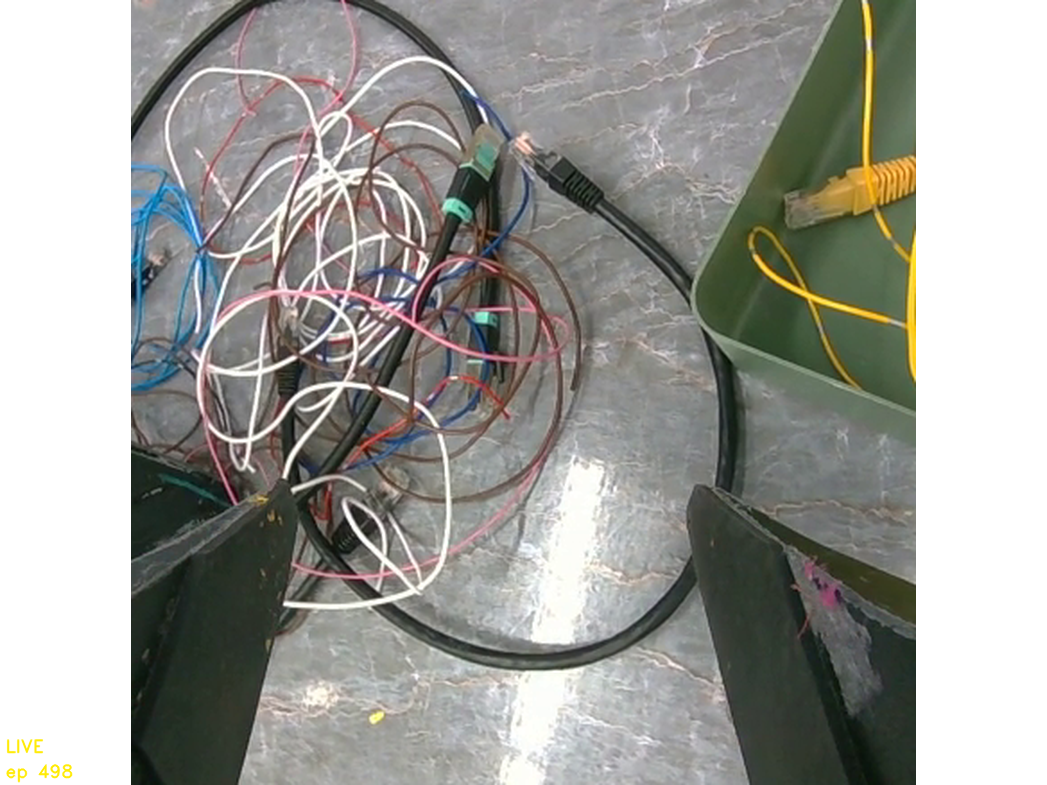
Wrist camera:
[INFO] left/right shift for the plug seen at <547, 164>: 0.9 inches to the right
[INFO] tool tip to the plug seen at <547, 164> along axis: 6.8 inches
